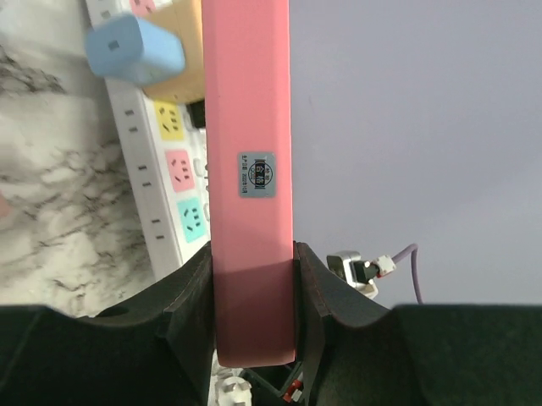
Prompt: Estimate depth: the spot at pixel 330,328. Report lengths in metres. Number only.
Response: 0.061

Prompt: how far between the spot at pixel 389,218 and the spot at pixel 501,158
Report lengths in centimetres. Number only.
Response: 25.1

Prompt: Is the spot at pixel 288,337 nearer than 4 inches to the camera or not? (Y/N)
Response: N

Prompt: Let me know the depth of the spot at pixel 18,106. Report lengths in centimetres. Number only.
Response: 20.3

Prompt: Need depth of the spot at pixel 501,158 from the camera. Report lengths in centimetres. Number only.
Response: 66.6

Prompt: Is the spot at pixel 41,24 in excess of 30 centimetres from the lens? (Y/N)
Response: N

